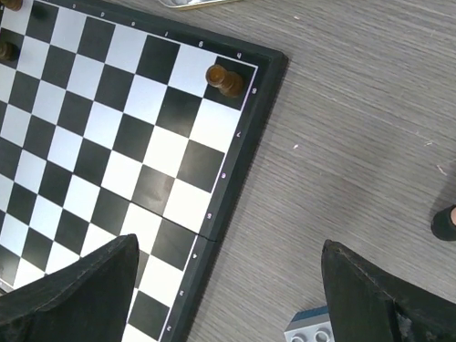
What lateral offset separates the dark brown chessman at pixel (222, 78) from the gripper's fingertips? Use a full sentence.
Centering the tool tip on the dark brown chessman at pixel (222, 78) calls for a sideways translation of 0.5 cm to the left.
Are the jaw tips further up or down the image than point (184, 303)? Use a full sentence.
In the image, the jaw tips appear further up.
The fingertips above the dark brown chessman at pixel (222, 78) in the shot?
No.
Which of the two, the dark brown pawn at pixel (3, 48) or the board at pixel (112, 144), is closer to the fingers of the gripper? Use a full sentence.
Of the dark brown pawn at pixel (3, 48) and the board at pixel (112, 144), the fingers are closer to the board.
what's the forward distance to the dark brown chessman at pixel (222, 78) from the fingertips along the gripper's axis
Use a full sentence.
The fingertips would draw level with the dark brown chessman at pixel (222, 78) after a forward move of 14.0 cm.
